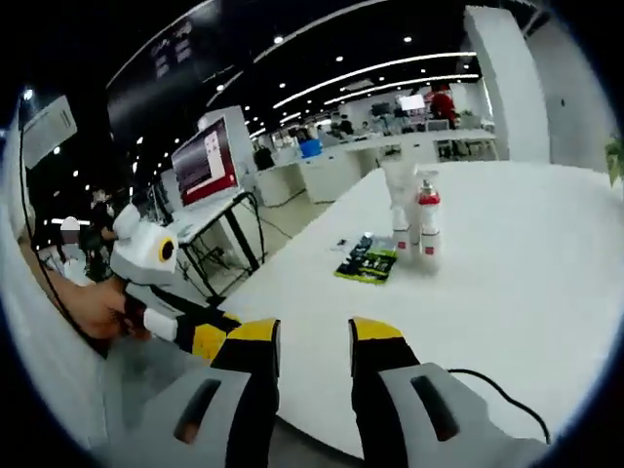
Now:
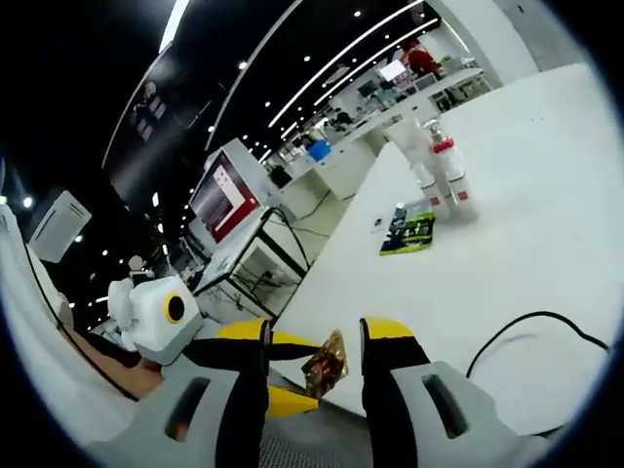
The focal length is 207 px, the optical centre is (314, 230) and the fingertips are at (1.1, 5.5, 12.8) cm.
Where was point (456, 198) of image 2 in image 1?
[422, 249]
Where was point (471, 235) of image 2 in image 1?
[425, 286]
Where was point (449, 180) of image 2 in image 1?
[422, 233]
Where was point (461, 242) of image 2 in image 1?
[414, 289]
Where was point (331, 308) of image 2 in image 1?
[274, 309]
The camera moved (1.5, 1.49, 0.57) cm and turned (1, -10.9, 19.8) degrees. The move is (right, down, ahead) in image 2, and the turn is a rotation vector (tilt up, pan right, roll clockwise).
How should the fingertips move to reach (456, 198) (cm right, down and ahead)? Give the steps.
Match in image 1: (422, 249)
Lens distortion: too large to triangulate
Depth ≈ 25.7 cm
Right of the camera ≈ 21.7 cm
Down from the camera ≈ -4.9 cm
Offset = (right, down, depth) − fingertips = (21.7, -4.9, 25.7) − (1.1, 5.5, 12.8) = (20.6, -10.4, 12.9) cm
Between the fingers? no
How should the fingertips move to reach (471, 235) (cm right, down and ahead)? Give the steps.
Match in image 1: (425, 286)
Lens distortion: too large to triangulate
Depth ≈ 24.4 cm
Right of the camera ≈ 23.6 cm
Down from the camera ≈ 0.7 cm
Offset = (right, down, depth) − fingertips = (23.6, 0.7, 24.4) − (1.1, 5.5, 12.8) = (22.5, -4.8, 11.6) cm
Between the fingers? no
